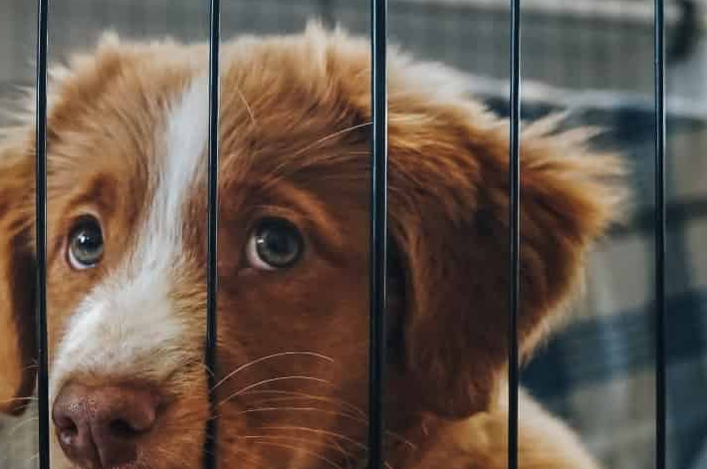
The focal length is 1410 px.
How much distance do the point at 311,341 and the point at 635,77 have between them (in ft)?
7.66

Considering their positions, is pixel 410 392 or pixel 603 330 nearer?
pixel 410 392

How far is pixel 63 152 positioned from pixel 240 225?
139 mm

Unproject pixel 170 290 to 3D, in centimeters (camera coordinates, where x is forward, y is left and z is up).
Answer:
(78, 10, -3)

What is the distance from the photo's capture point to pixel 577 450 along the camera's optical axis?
103 cm

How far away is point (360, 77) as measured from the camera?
88 cm

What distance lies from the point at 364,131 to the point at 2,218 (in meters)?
0.25

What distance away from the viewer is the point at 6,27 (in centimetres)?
253

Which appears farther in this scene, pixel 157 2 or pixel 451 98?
pixel 157 2

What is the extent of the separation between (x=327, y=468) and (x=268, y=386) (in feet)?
0.29

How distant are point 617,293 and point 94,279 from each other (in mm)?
1131

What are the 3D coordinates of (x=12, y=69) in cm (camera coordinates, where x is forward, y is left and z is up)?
(255, 62, 30)

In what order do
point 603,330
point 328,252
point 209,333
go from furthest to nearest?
point 603,330
point 328,252
point 209,333

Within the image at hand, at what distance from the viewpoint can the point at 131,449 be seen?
71 centimetres

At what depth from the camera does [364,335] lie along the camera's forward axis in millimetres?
853

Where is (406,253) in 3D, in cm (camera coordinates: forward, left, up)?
(85, -3, -1)

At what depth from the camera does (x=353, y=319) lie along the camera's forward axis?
0.85 m

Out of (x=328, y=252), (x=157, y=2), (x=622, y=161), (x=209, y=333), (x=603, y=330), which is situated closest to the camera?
(x=209, y=333)

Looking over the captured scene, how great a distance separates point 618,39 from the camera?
9.93ft

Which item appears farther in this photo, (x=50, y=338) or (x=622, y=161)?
(x=622, y=161)

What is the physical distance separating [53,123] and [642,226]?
1139mm

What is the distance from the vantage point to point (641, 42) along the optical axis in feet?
10.00

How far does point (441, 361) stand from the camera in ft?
2.83
